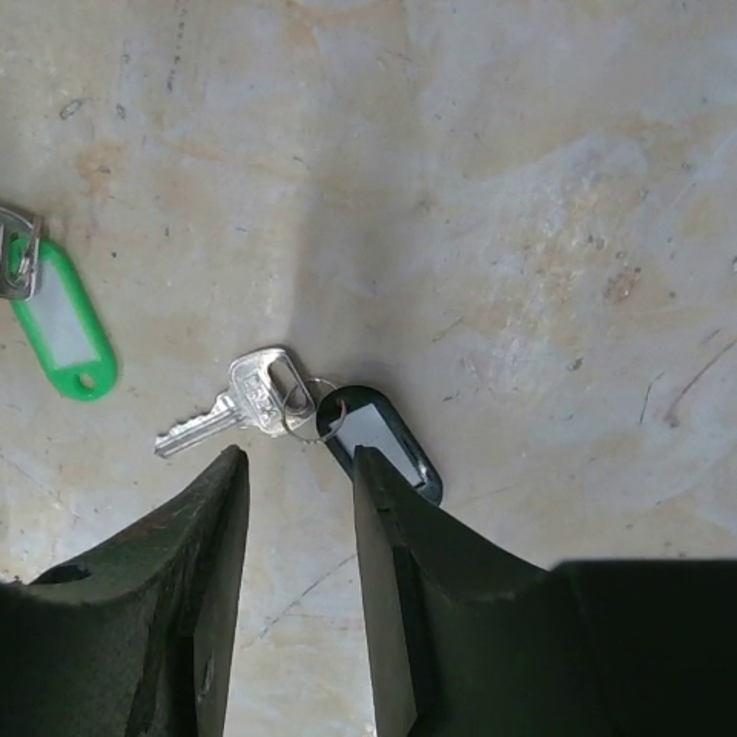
- Going to the flat-lying key near (x=252, y=399) after the green-tagged key near (x=59, y=318), would the gripper head right or left?
- Right.
- Should the camera swing left or right to bring the green-tagged key near (x=59, y=318) toward the centre of the view?
- Left.
